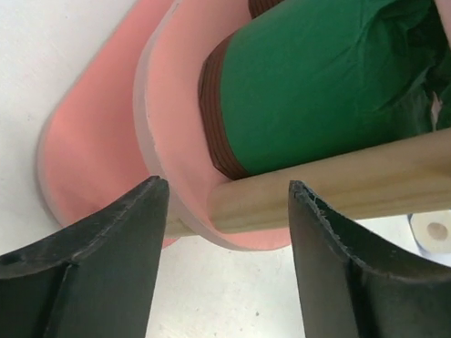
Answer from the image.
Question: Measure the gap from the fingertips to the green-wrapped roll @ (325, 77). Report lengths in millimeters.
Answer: 65 millimeters.

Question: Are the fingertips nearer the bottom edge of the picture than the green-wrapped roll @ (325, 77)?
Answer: Yes.

